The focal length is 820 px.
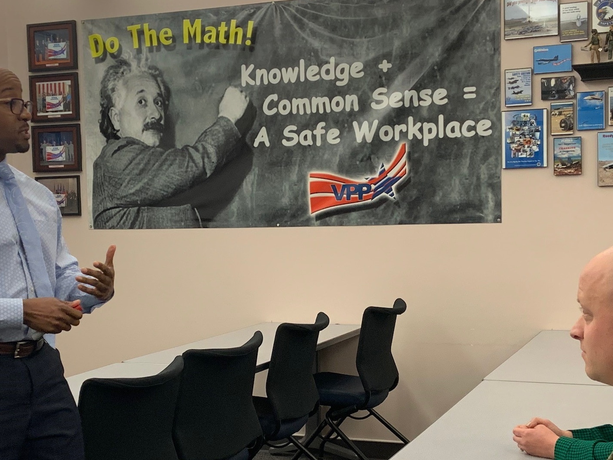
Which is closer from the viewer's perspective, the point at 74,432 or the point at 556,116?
the point at 74,432

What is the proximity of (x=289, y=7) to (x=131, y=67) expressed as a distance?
108cm

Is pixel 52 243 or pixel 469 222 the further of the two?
pixel 469 222

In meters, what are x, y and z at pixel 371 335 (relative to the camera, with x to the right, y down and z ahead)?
(0.33, 0.53, 4.14)

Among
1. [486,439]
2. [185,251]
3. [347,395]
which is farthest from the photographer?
[185,251]

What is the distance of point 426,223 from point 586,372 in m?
3.49

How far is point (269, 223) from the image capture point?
16.5 ft

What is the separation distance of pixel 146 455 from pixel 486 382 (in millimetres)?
1282

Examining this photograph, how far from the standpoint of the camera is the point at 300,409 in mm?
3796

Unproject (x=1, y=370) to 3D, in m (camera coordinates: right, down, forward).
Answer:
(-0.78, 0.36, 2.10)

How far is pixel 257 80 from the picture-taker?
5.04 meters

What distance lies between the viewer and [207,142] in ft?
16.8

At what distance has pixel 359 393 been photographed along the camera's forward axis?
4.24 m

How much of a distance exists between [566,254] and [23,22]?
3.76m

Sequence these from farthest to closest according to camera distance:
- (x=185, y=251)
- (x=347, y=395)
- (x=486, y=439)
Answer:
(x=185, y=251)
(x=347, y=395)
(x=486, y=439)

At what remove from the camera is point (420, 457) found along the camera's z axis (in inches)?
81.5

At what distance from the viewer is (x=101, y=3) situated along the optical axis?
17.5ft

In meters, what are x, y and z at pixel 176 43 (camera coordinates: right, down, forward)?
(-0.81, -1.15, 5.17)

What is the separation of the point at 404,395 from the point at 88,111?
2.68m

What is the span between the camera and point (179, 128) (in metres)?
5.16

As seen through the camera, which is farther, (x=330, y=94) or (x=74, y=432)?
(x=330, y=94)

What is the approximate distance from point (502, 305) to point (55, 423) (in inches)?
117

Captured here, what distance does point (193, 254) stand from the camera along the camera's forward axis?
5171 mm
